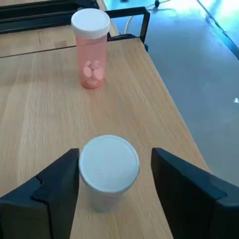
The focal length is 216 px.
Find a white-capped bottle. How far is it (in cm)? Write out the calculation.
Location: (109, 170)
Endpoints: (99, 136), (120, 199)
Size in pixels = sqrt((120 - 99)^2 + (199 - 136)^2) = 66 px
Actual size ≈ 2.8 cm
Distance from the camera = focal length * actual size / size in pixels = 216 * 2.8 / 66 = 9.2 cm
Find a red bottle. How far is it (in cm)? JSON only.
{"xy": [91, 48], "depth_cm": 15.5}
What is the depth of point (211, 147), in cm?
125.2
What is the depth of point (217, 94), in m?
1.460
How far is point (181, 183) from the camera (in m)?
0.076
